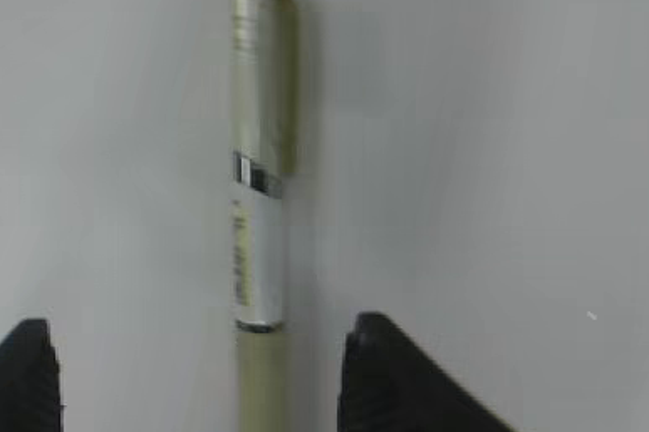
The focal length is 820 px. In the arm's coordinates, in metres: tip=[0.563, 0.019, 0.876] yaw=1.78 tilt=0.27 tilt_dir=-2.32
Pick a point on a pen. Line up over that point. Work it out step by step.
Pen: at (262, 7)
Going straight down, the gripper lands at: (241, 207)
Error right in the picture ≈ 0.004 m
Error up in the picture ≈ 0.047 m
Picture right, in the arm's axes = (cos(yaw), sin(yaw)) = (cos(1.78), sin(1.78)) = (-0.208, 0.978)
Picture up, in the arm's axes = (-sin(yaw), cos(yaw)) = (-0.978, -0.208)
Move = error right * picture right + error up * picture up = 0.004 * (-0.208, 0.978) + 0.047 * (-0.978, -0.208) = (-0.047, -0.006) m
Target = tip + move = (0.563, 0.019) + (-0.047, -0.006) = (0.516, 0.013) m
Distance to move = sqrt((-0.047)^2 + (-0.006)^2) = 0.047 m
Lined up before the move (within 0.02 m)? 0.047 >= 0.02, so no
